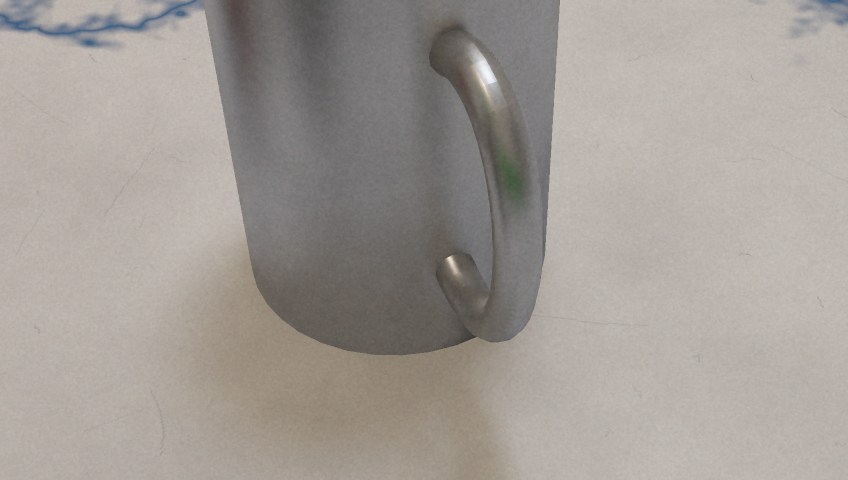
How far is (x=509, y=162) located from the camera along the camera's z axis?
213 mm

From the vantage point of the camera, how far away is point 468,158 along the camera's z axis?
0.25 m

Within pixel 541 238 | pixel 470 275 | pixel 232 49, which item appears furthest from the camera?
pixel 470 275

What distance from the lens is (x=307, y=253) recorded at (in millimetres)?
272

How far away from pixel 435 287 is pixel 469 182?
0.03 m

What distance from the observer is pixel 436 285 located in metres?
0.27

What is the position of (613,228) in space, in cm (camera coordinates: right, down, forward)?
(5.3, -0.3, 32.1)

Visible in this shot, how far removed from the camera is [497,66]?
217mm

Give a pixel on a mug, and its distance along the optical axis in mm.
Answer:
(391, 162), 246 mm

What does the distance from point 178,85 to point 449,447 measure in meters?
0.17

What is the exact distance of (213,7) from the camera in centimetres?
24.3

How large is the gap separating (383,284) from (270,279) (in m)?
0.04

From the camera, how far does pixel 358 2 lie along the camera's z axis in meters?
0.22

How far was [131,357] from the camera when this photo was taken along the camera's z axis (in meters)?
0.29

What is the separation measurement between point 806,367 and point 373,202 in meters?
0.12

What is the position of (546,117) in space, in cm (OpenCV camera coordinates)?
(2.9, -2.9, 27.0)

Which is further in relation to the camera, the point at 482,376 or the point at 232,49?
the point at 482,376

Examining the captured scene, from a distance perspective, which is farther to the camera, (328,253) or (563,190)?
(563,190)
